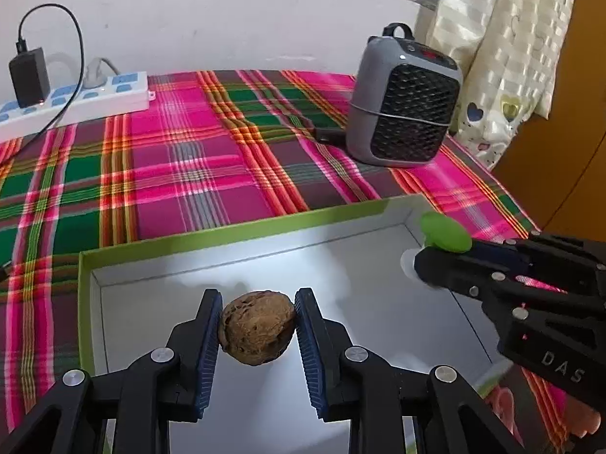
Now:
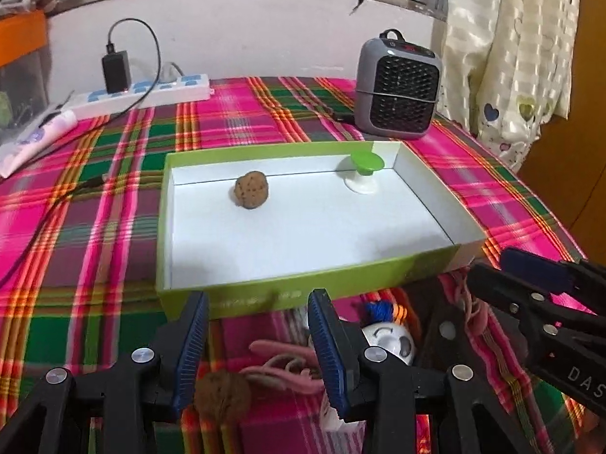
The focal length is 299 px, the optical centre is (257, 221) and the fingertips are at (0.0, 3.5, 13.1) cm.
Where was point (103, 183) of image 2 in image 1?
[7, 277]
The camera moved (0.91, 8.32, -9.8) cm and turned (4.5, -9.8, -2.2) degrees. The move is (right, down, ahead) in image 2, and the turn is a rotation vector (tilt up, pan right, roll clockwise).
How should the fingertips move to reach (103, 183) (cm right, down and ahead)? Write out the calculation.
In image 1: (7, 277)
Lens distortion: too large to triangulate
Depth by eye ≈ 27.2 cm
Right of the camera ≈ -15.6 cm
Down from the camera ≈ -3.9 cm
Offset = (right, down, depth) − fingertips = (-15.6, -3.9, 27.2) − (0.0, 3.5, 13.1) = (-15.6, -7.4, 14.1) cm
Is that point where the fingertips would close? no
